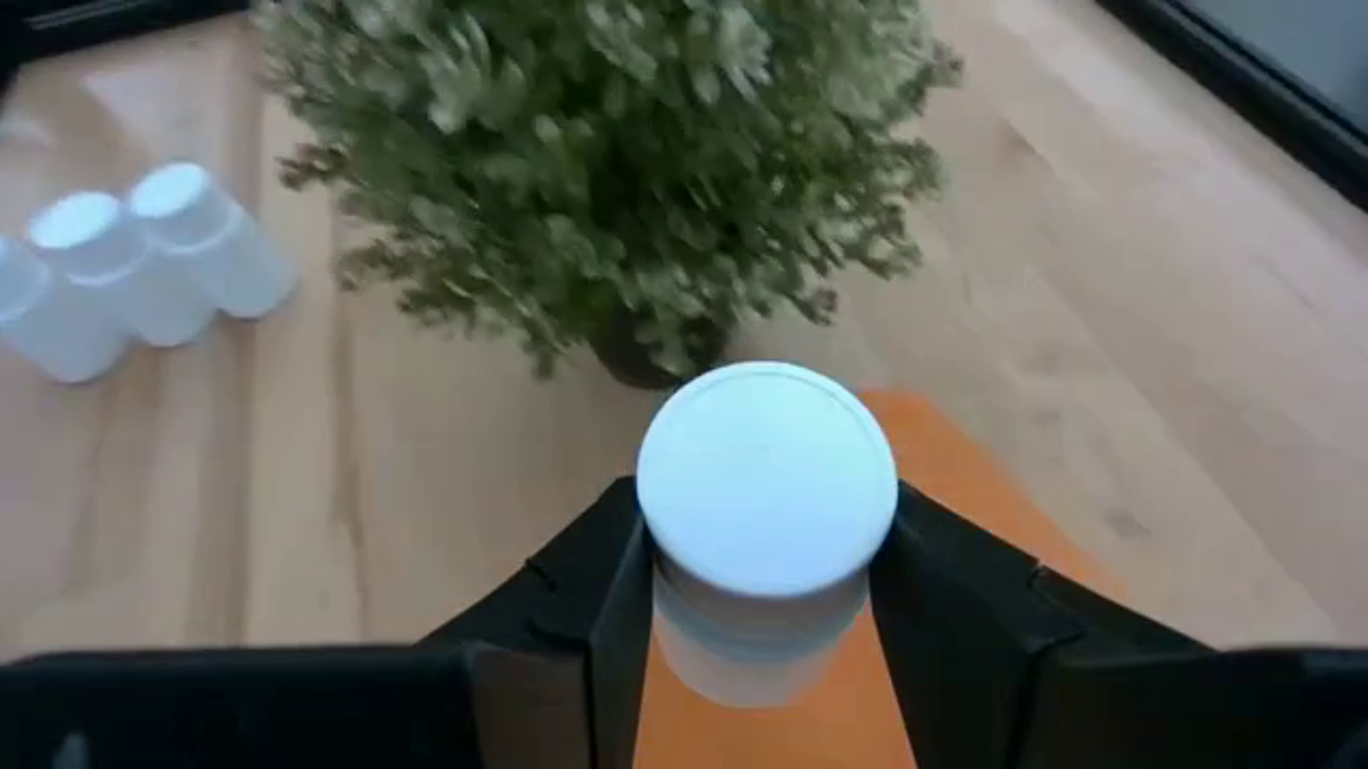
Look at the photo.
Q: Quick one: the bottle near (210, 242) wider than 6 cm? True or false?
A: False
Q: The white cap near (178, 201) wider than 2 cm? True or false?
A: True
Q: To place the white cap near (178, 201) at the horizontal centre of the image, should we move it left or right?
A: Right
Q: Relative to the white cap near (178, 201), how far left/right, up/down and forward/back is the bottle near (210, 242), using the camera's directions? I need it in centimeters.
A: 0.4 cm to the right, then 1.5 cm down, then 1.5 cm forward
